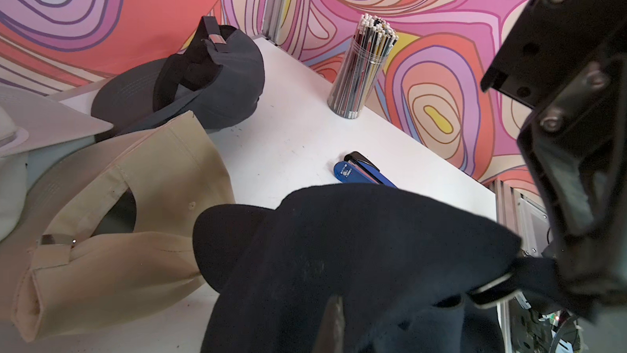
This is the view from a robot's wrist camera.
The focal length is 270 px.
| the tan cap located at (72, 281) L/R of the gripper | left |
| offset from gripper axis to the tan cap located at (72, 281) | left by 176 millimeters, down by 55 millimeters |
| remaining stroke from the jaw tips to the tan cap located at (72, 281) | 60 millimeters |
